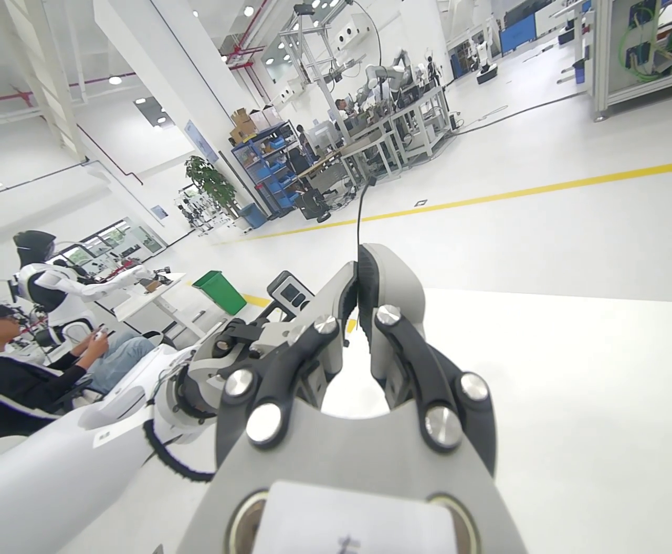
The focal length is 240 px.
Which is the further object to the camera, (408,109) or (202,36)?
(202,36)

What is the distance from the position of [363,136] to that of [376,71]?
3.380 feet

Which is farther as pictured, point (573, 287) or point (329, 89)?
point (329, 89)

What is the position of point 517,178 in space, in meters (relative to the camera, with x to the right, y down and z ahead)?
(1.460, -0.728, 2.107)

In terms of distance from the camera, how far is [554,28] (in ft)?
15.922

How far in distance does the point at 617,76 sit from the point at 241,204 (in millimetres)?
5671

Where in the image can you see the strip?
(358, 230)

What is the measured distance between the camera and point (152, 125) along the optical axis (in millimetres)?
5919

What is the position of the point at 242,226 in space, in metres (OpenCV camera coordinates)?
(-2.563, -0.739, 5.241)

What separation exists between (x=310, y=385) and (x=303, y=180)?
428.7 centimetres

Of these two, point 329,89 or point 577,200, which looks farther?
point 329,89

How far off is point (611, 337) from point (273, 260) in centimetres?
324.3

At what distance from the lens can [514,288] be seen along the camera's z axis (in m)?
1.269

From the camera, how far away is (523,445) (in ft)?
0.932

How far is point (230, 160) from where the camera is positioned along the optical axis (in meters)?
4.421

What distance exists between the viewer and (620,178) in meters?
1.551

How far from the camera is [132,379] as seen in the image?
232 millimetres

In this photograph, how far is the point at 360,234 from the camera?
266.7cm
